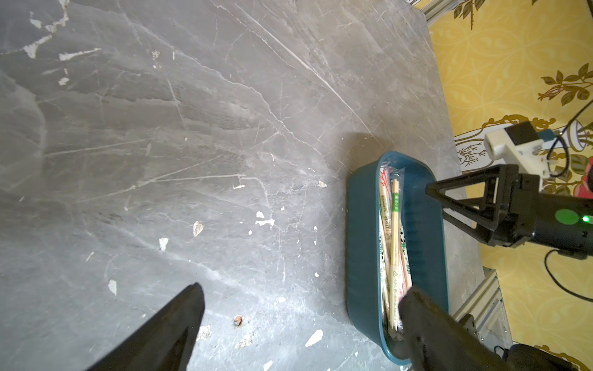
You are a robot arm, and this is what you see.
How far should you strafe to line up with the shallow teal-blue plastic storage box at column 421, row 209, in centimetres? Right by 20.5 cm
Suppose you drive the end effector forward by 50 cm. Would you still come up short of the shallow teal-blue plastic storage box? Return a boolean. False
